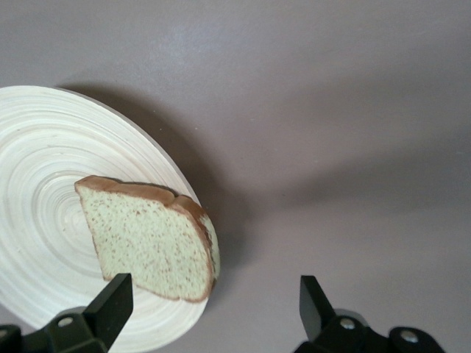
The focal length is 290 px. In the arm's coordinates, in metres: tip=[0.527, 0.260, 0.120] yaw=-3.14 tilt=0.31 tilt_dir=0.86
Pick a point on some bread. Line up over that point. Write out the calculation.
Bread: at (151, 236)
Going straight down, the gripper lands at: (249, 199)
Error right in the picture ≈ -0.081 m
Error up in the picture ≈ -0.023 m
Picture right, in the arm's axes = (cos(yaw), sin(yaw)) = (cos(-3.14), sin(-3.14)) = (-1.000, -0.002)
Picture up, in the arm's axes = (-sin(yaw), cos(yaw)) = (0.002, -1.000)
Move = error right × picture right + error up × picture up = -0.081 × (-1.000, -0.002) + (-0.023) × (0.002, -1.000) = (0.081, 0.023) m
New position = tip + move = (0.527, 0.260) + (0.081, 0.023) = (0.608, 0.283) m
Length of the move = √(0.081² + 0.023²) = 0.084 m
Already lined up (within 0.02 m)? 0.084 ≥ 0.02, so no
